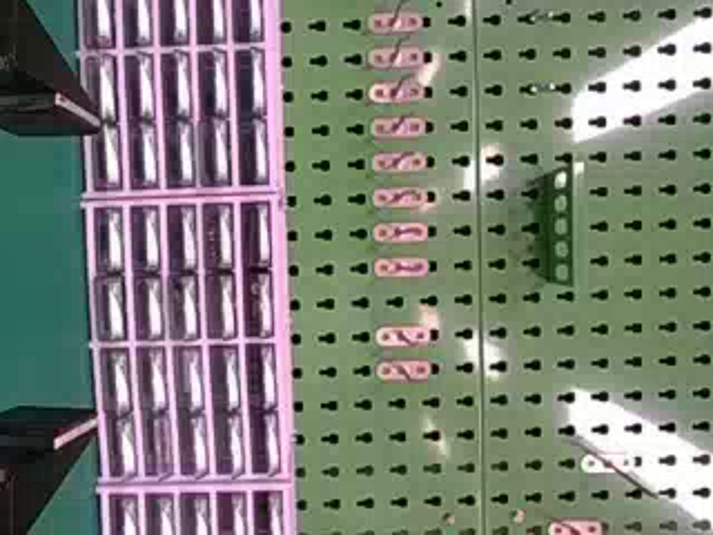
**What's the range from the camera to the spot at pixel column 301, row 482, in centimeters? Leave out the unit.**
70.2

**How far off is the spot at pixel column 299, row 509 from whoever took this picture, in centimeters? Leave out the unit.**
70.2

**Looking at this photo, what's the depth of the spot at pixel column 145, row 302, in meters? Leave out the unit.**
0.533

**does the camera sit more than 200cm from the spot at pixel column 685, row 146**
No.

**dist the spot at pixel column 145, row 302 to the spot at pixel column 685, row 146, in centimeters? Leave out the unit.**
76.8

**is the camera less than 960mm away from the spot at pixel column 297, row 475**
Yes.

